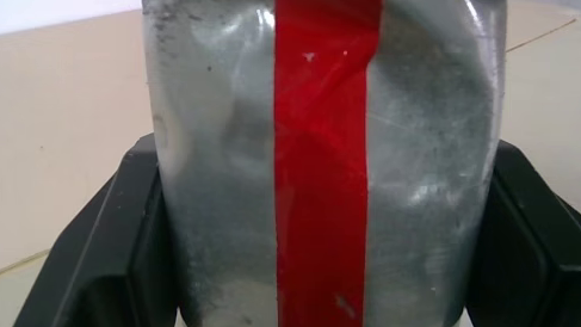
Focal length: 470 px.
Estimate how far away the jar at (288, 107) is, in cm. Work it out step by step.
Real span ≈ 4.6 cm
Edge pixels: (153, 106), (499, 109)
Span in pixels = √((499 - 153)² + (109 - 106)²) = 346 px
Depth = focal length × real span / span in pixels = 470 × 4.6 / 346 = 6.2 cm
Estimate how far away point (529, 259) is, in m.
0.061
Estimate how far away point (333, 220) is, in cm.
6.0
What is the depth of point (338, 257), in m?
0.062
